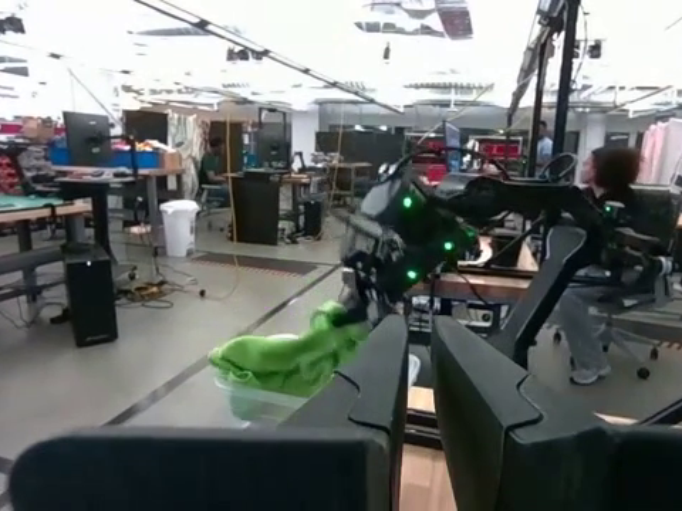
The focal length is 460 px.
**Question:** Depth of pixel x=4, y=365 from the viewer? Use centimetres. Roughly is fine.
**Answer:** 295

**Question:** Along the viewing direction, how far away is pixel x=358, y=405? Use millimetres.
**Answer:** 64

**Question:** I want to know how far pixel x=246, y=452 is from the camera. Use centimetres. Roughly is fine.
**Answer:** 4

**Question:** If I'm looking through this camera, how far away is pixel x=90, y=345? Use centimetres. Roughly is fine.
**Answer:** 328

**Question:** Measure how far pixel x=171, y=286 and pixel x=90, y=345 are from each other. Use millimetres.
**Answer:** 1332

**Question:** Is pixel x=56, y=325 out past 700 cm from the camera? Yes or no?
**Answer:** No

